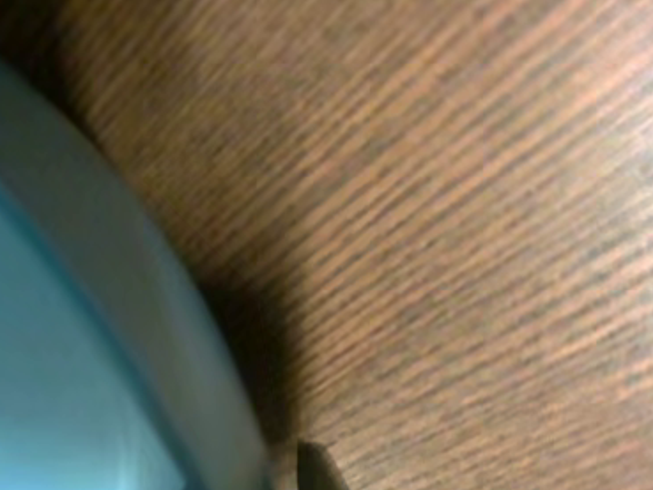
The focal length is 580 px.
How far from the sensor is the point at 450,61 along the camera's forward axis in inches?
3.12

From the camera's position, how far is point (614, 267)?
8.7cm

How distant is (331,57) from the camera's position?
0.08m

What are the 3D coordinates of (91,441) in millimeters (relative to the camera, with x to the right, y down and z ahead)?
(-47, 40, 109)

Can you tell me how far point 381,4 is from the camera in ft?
0.26

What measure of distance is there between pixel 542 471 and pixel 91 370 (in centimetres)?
8.2

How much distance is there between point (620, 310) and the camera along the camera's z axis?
0.291 feet

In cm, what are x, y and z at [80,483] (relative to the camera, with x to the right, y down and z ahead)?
(-5.2, 5.1, 11.4)

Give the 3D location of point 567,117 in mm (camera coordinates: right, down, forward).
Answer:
(31, -17, 80)

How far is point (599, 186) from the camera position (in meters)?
0.08

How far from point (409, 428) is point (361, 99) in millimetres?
57

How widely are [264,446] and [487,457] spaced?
4.0 centimetres

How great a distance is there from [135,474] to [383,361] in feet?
0.18

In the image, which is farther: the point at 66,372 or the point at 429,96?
the point at 66,372

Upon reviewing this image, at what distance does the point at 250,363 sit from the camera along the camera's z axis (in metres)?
0.10

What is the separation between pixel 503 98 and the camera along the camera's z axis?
8.0cm

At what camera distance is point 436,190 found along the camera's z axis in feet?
0.28

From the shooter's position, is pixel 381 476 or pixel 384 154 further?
pixel 381 476

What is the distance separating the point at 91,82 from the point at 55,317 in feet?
0.14

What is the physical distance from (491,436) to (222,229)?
0.187ft
